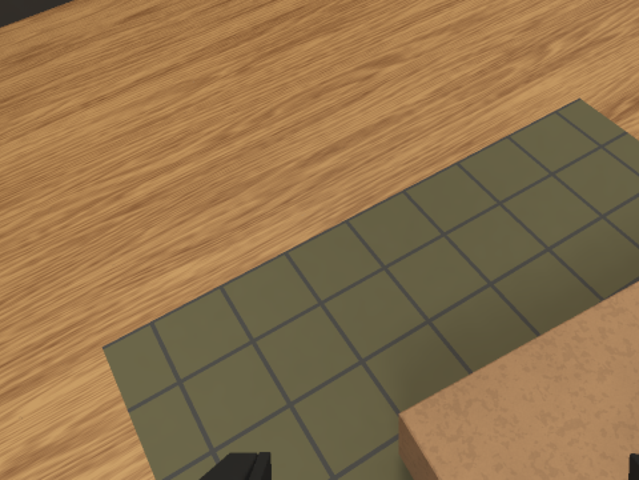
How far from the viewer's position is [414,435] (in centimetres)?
25.2

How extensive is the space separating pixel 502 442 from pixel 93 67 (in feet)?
1.480

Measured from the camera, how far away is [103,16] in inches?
22.70

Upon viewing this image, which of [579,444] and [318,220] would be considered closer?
[579,444]

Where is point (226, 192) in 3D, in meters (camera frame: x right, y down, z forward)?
(-0.064, -0.033, 0.423)

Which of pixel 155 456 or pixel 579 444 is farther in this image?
pixel 155 456

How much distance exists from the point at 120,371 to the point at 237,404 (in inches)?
2.84

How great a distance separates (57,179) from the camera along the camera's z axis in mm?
448

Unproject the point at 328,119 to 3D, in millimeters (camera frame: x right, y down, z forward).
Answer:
(7, -91, 459)

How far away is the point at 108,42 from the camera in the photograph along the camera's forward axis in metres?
0.550

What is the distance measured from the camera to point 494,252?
1.210 feet

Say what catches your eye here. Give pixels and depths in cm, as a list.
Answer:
- box (625, 382): 25.6 cm

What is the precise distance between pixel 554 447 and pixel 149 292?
246 mm

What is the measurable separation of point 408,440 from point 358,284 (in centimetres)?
11.8

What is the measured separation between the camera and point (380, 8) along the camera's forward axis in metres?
0.542

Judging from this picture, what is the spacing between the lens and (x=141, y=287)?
382 mm

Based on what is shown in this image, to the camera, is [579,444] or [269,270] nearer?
[579,444]

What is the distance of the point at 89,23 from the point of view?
0.572 metres
